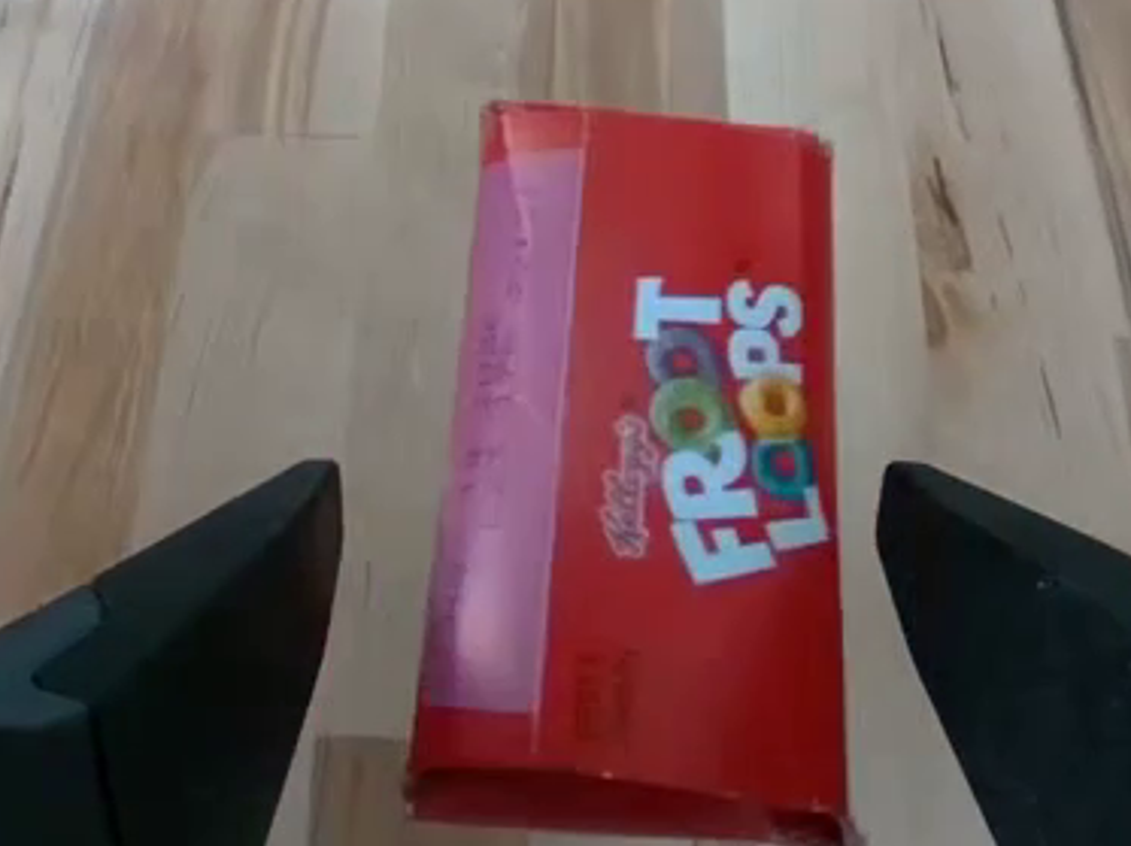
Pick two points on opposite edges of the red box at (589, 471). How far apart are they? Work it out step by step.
Actual size ≈ 3.6 cm
Endpoints: (454, 457), (831, 498)
Size in the image = sqrt((831 - 454)^2 + (498 - 457)^2) = 379 px
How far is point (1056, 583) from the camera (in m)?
0.08
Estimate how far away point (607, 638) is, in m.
0.09
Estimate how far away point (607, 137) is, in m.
0.11
